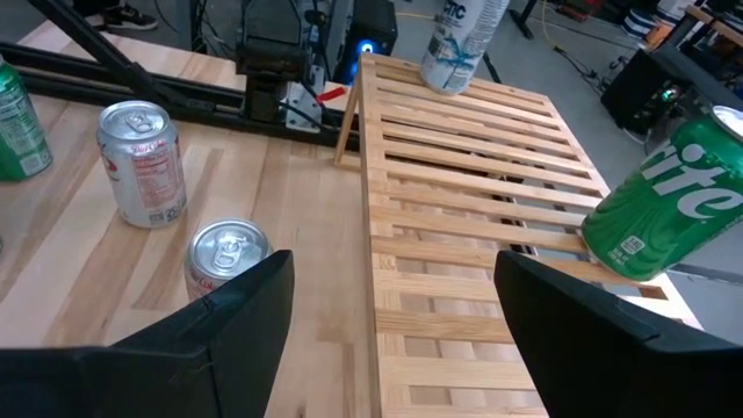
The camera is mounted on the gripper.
Identify whether the green can at pixel x=675, y=204 is left or right of the gripper in the image.
Right
How far ahead of the fingertips, along the gripper's axis, is the tall silver can at pixel x=468, y=21?
Roughly 29.5 cm
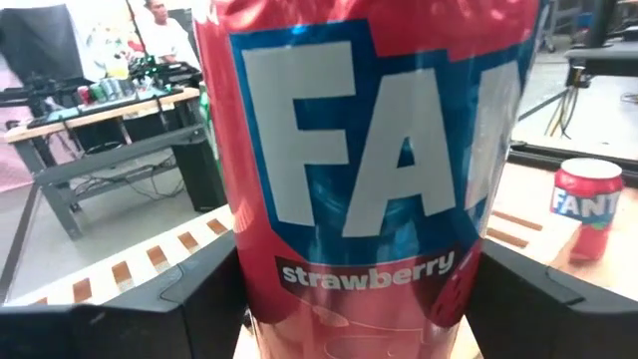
Identify whether the red canned beverage at pixel x=588, y=180 is left or right of the gripper in the image.
Right
How far ahead of the fingertips, along the gripper's axis, is the red canned beverage at pixel x=588, y=180?
Roughly 24.7 cm
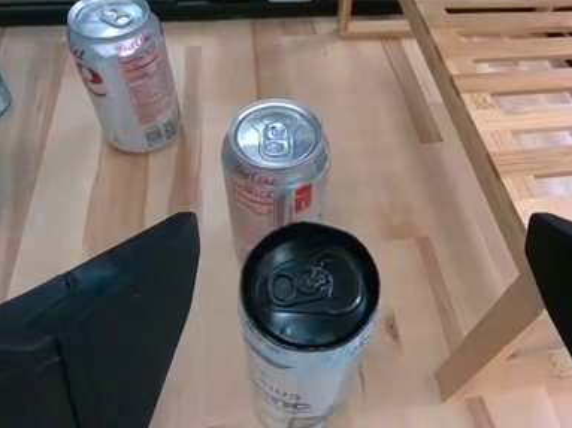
Identify whether the silver can at pixel x=115, y=33 is left or right of the gripper in the image.
Left
How far ahead of the fingertips, along the gripper's axis, is the silver can at pixel x=115, y=33?
Roughly 24.3 cm
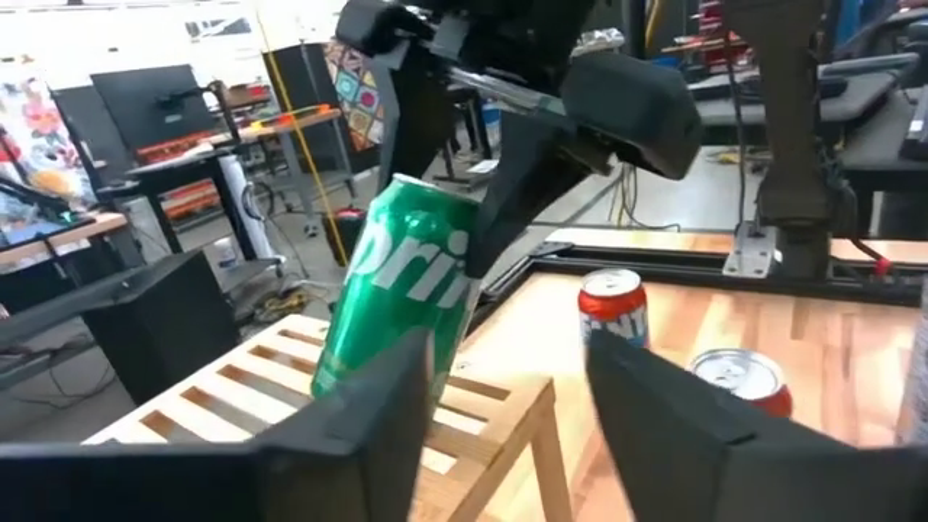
Identify whether the green can is left or right of the gripper in the image.
Left
How far ahead of the fingertips, along the gripper's axis, is the green can?
Roughly 9.6 cm
